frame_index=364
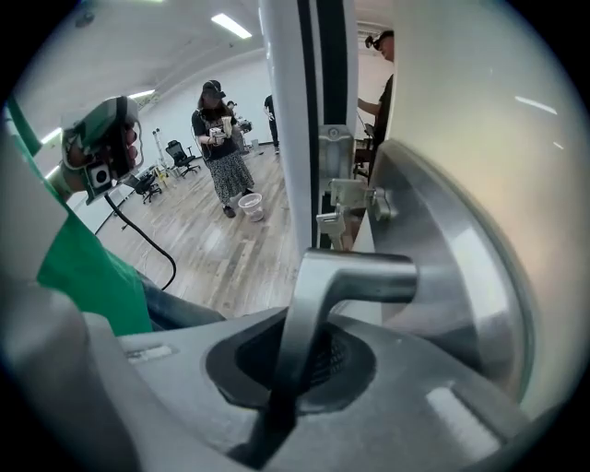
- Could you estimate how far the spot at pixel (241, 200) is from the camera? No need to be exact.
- 1.5 m.
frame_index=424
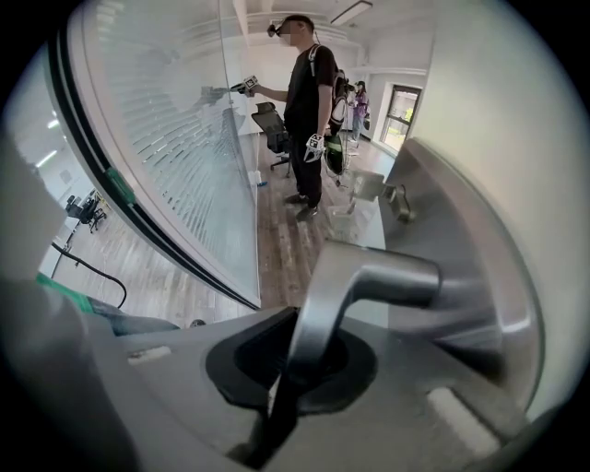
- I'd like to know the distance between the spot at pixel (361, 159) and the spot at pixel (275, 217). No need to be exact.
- 2.2 m.
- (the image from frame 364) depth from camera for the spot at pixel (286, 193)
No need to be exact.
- 1.9 m.
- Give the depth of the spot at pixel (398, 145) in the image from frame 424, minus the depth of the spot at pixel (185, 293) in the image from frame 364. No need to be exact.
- 1.8 m.
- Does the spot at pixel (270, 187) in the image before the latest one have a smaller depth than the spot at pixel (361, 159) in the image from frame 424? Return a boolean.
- True
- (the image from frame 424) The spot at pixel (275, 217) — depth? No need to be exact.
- 1.5 m.
